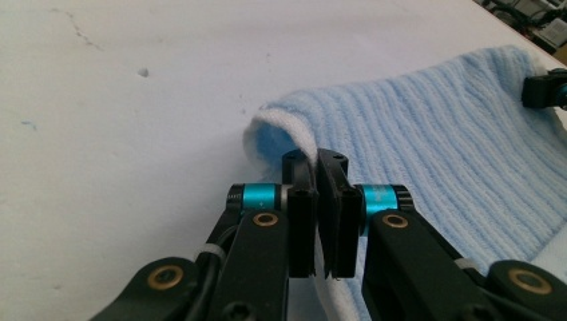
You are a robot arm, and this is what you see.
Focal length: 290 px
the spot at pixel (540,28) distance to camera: 259.3 centimetres.
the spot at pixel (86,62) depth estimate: 15.3 centimetres.
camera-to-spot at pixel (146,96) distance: 15.1 centimetres.
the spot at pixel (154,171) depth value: 12.7 centimetres.
